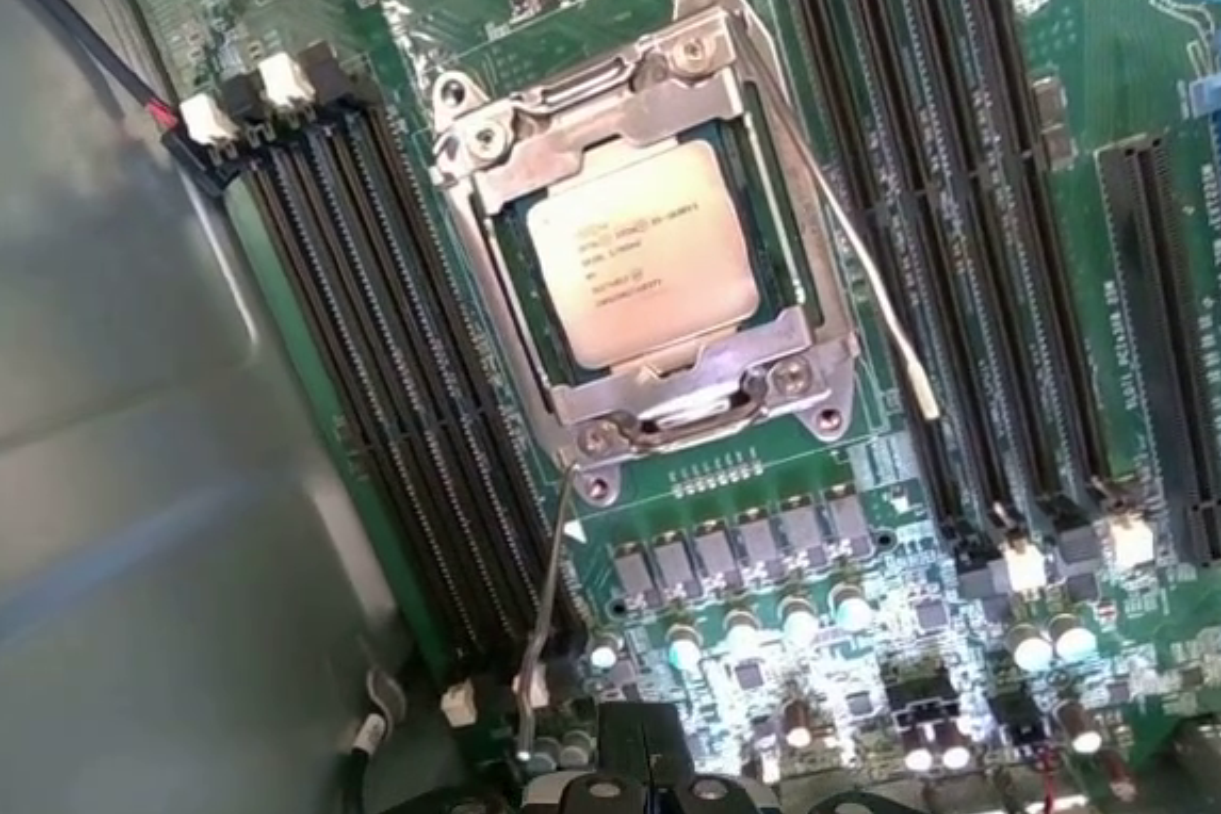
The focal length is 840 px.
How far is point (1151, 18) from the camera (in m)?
0.156
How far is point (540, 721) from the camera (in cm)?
22.7
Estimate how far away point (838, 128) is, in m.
0.168
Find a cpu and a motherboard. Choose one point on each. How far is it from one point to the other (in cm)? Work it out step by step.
Cpu: pixel (642, 252), depth: about 17.8 cm
Motherboard: pixel (917, 589), depth: about 19.8 cm
Difference in the image plane: about 10.0 cm
Depth difference = 19.8 - 17.8 = 2.0 cm
Distance = sqrt(difference in the image plane^2 + depth difference^2) = sqrt(10.0^2 + 2.0^2) = 10.2 cm
